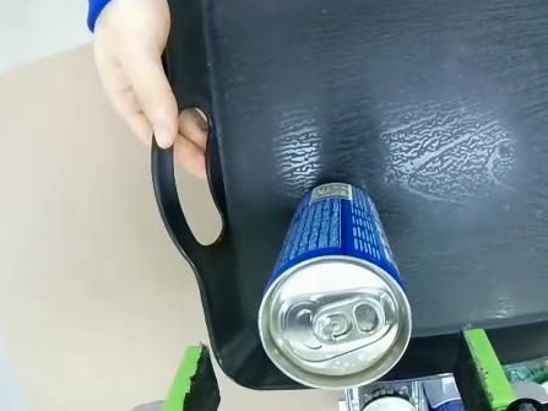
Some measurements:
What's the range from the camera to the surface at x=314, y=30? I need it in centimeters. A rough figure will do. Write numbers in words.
twenty-eight centimetres

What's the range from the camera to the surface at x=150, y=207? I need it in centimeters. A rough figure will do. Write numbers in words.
forty-seven centimetres

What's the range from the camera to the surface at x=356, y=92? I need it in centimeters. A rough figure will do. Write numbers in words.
twenty-eight centimetres

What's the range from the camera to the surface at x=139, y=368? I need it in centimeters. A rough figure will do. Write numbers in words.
fifty-two centimetres

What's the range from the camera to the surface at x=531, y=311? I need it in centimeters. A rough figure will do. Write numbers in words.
thirty centimetres

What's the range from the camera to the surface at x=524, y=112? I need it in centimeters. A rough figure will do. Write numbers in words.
twenty-seven centimetres

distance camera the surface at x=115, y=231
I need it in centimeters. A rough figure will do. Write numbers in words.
forty-nine centimetres

